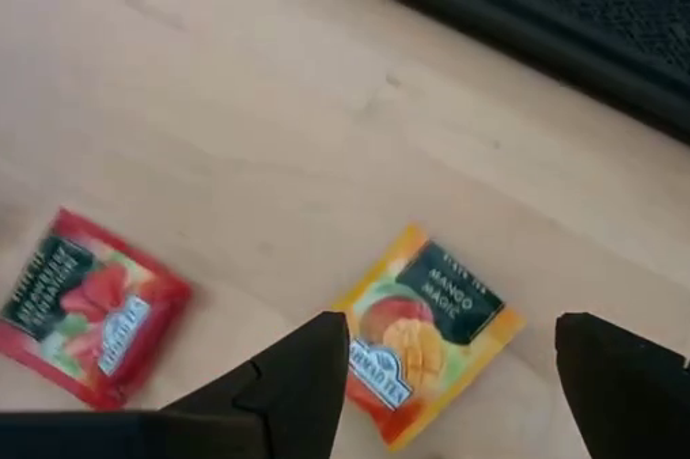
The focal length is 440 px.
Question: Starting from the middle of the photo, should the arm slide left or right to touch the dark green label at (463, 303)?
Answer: Right

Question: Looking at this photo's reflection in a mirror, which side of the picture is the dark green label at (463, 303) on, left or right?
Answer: Left

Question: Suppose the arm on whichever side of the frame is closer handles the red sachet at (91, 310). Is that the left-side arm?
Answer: Yes

